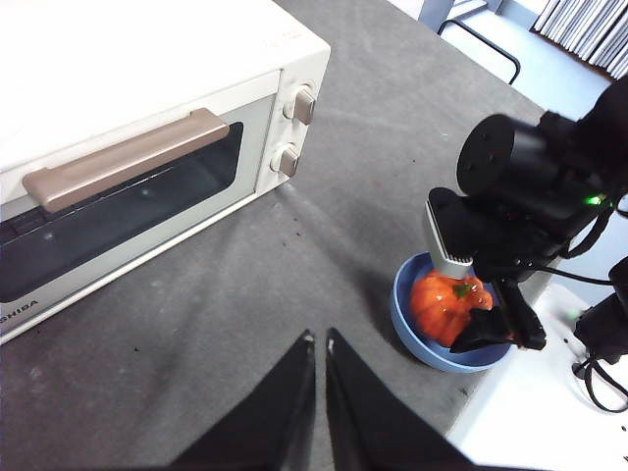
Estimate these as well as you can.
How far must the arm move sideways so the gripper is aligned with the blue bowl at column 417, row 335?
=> 0.102m to the right.
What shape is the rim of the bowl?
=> The bowl's rim is round.
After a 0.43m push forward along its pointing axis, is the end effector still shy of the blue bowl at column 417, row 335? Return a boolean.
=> False
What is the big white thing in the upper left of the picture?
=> A toaster oven
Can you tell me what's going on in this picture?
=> A black robot arm is reaching into a blue bowl holding an orange pumpkin-like object, on a dark grey surface beside a white Toshiba toaster oven.
